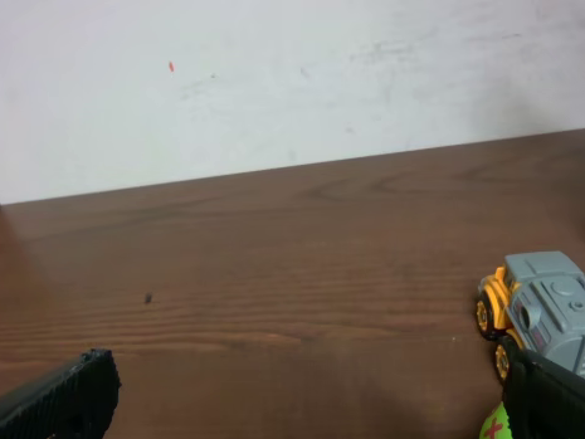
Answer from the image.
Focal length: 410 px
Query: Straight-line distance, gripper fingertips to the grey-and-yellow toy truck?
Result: My estimate: 18.9 centimetres.
